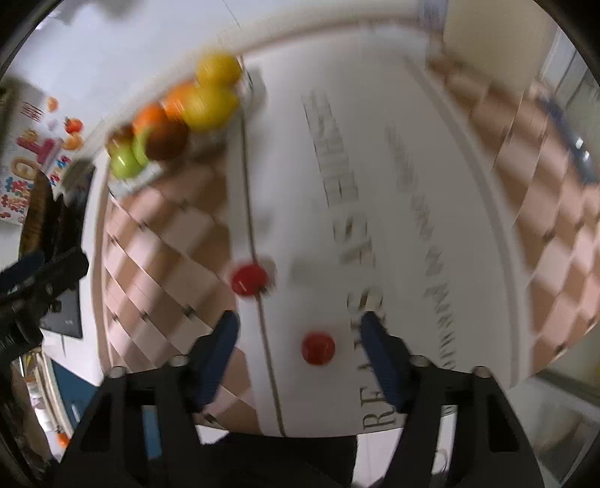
the spot at 209,201 depth (from camera) (m):
0.229
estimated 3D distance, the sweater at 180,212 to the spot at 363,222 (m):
No sweater in view.
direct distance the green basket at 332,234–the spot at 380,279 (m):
Not in the image.
small red fruit (x, y):
318,348
